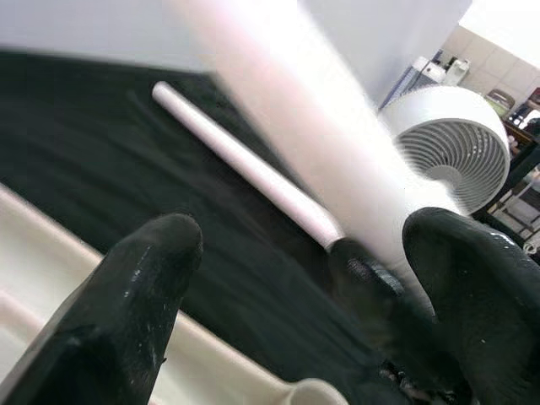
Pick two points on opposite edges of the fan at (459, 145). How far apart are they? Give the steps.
Real span ≈ 34.2 cm
Edge pixels: (407, 93), (501, 186)
Span in the image = √((501 - 407)² + (186 - 93)²) = 132 px
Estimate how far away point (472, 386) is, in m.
0.072
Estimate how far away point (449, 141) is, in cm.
81.4
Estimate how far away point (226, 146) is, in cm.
45.2
